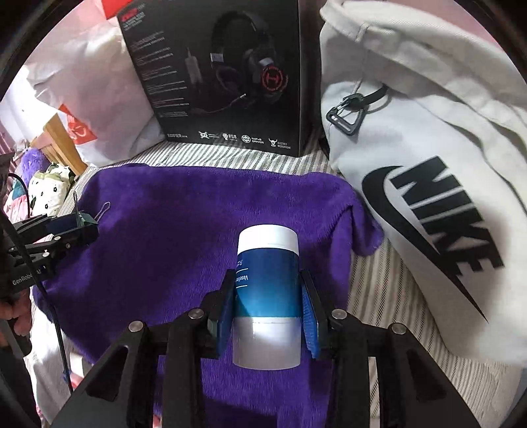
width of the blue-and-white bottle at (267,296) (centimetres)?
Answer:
3.2 cm
